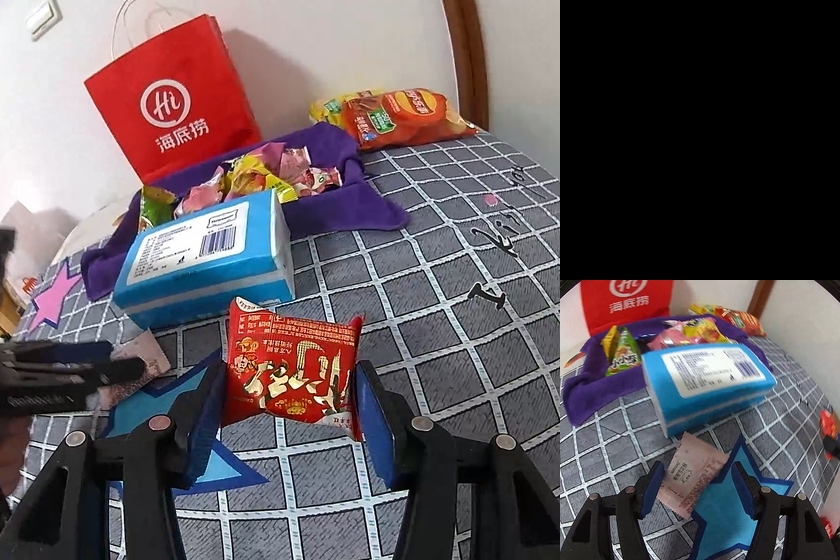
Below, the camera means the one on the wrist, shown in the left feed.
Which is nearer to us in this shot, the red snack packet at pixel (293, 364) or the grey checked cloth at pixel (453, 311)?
The closer one is the red snack packet.
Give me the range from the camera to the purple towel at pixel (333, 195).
It's about 26.2 cm away.
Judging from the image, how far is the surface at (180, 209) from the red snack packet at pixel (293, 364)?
Looks like 25.7 cm.
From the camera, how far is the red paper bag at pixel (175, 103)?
Its depth is about 38.2 cm.
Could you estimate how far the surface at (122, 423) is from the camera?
Approximately 19.5 cm.
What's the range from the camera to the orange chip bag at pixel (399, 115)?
I'd estimate 34.4 cm.
